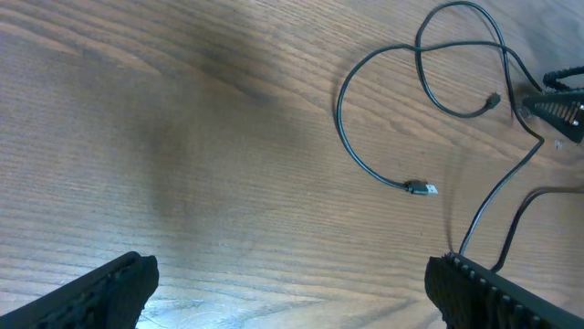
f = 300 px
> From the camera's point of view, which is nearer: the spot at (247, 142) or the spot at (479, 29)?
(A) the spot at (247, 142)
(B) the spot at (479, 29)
(A)
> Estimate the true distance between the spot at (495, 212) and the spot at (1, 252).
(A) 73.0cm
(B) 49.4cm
(B)
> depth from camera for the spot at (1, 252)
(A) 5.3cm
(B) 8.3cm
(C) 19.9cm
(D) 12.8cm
(C)
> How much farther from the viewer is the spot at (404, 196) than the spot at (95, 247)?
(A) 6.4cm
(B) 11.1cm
(B)
